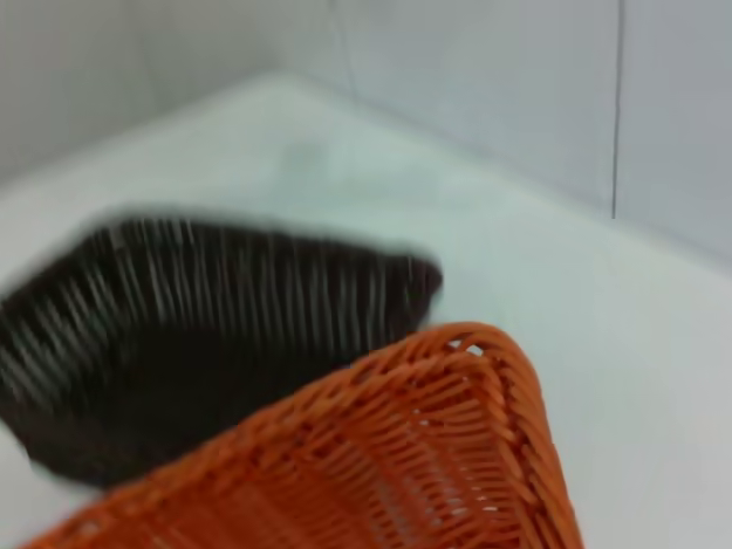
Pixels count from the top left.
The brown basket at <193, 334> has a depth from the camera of 58.5 centimetres.
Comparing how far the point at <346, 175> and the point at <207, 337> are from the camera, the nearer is the point at <207, 337>.
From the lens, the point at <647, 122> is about 54.8 centimetres away.
